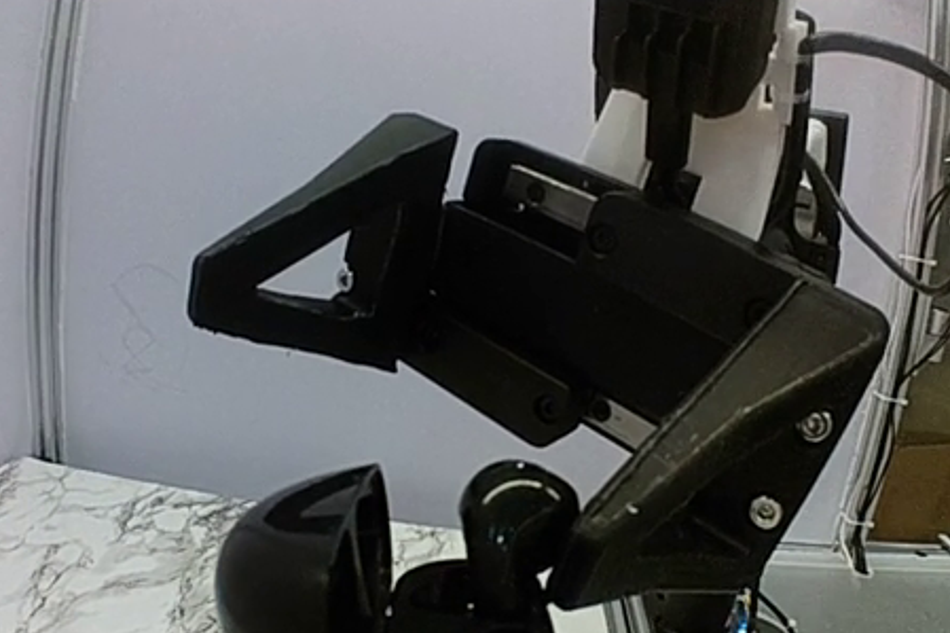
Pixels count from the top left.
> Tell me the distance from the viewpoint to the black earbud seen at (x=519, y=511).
The black earbud seen at (x=519, y=511) sits about 9.2 cm away.
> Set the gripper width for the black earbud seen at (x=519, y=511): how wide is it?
I'd put it at 1.4 cm.
